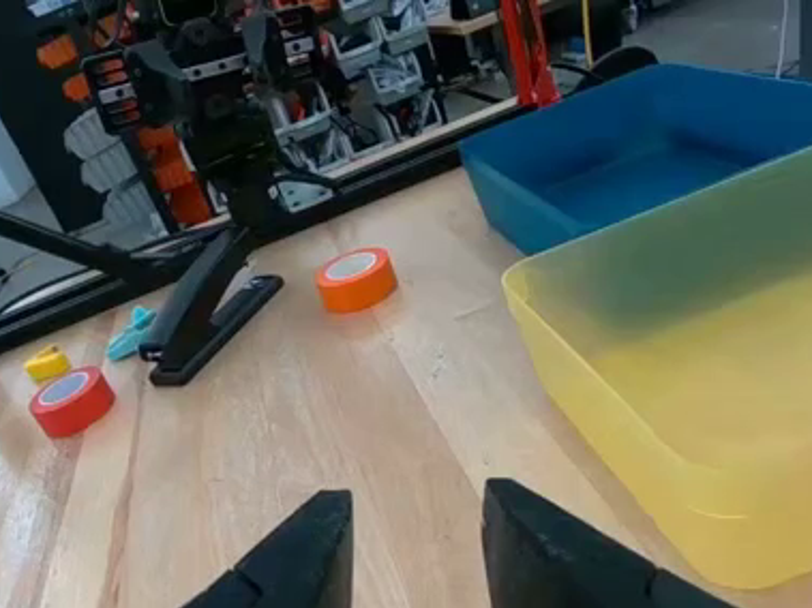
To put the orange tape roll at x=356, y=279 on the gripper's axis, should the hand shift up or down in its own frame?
It's down.
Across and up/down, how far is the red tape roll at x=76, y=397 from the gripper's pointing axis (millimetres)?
Go 195 millimetres left and 114 millimetres down.
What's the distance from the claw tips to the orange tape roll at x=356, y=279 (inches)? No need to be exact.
15 inches.
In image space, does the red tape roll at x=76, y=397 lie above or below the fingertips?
In the photo, the red tape roll at x=76, y=397 is above the fingertips.
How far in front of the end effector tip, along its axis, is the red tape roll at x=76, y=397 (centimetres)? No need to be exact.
Around 34 centimetres to go.
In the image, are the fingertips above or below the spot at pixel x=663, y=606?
In the image, the fingertips are above the spot at pixel x=663, y=606.
